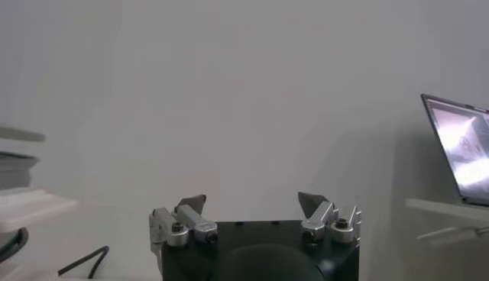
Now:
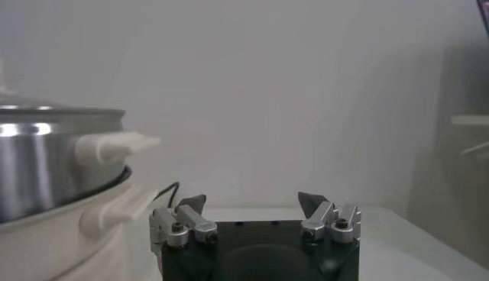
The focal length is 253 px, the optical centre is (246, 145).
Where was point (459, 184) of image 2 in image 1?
[414, 268]
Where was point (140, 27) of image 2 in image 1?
[99, 66]
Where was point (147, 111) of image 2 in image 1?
[87, 157]
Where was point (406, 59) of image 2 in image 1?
[365, 138]
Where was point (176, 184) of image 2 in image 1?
[105, 249]
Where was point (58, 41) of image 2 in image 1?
out of view
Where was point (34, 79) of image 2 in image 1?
out of view
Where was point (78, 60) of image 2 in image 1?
[13, 89]
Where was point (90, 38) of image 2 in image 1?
[36, 68]
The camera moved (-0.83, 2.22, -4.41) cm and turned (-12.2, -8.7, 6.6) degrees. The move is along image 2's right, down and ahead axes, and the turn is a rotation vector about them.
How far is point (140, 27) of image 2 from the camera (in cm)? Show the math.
Match in image 1: (99, 66)
Lens distortion: small
With the camera's turn undone = (99, 66) rotated by (12.2, 8.7, -6.6) degrees = (126, 27)
Shift in x = 126 - 140 = -14 px
Pixels from centre = 126 - 246 = -120 px
Depth = (focal length * move right - pixels from centre * move ahead) / shift = (253 * (-0.83) - (-120) * (-4.41)) / (-14) = (-209.99 - 529.2) / (-14) = -739.19 / (-14) = 52.8 cm
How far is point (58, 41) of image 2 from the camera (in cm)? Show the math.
Match in image 1: out of view, so can't triangulate
Depth ≈ 51.3 cm
